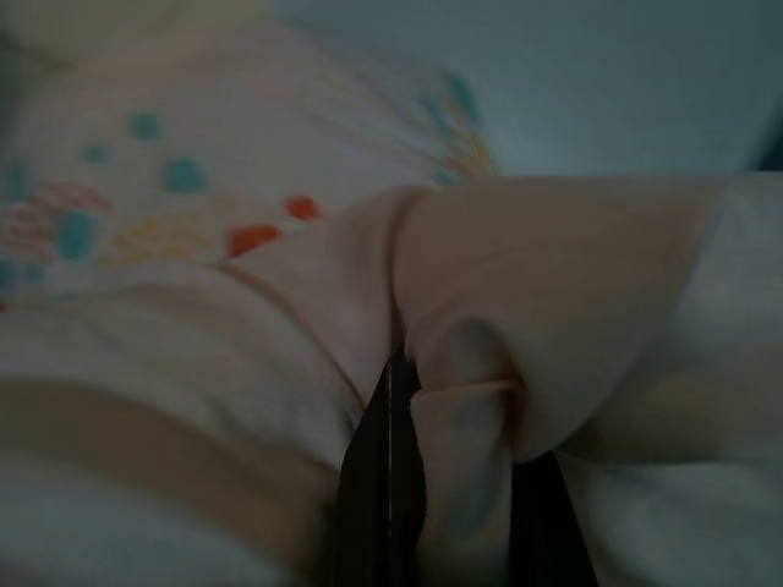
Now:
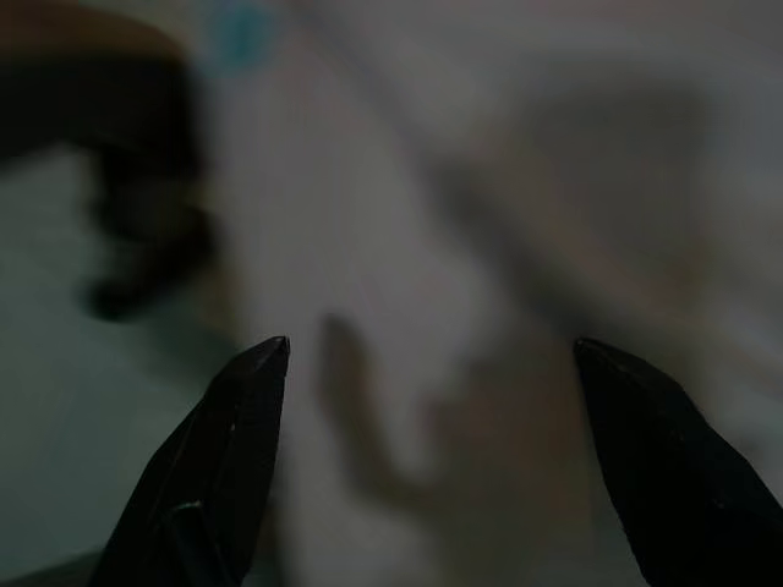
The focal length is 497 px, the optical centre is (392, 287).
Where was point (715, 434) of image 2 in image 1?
on the gripper
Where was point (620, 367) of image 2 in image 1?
on the gripper
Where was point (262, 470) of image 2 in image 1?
on the gripper
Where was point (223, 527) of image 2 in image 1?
on the gripper
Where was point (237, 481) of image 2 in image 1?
on the gripper
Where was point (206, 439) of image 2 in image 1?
on the gripper
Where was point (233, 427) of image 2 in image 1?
on the gripper
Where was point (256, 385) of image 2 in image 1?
on the gripper
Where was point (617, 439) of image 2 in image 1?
on the gripper
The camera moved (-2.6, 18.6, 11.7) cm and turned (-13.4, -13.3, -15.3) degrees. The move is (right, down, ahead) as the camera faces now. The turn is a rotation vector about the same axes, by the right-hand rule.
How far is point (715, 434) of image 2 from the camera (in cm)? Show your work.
Same point in image 1: it moves with the camera, so can't triangulate
Depth by eye ≈ 7.8 cm
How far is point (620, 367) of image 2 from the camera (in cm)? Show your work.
Same point in image 1: it moves with the camera, so can't triangulate
Depth by eye ≈ 9.4 cm
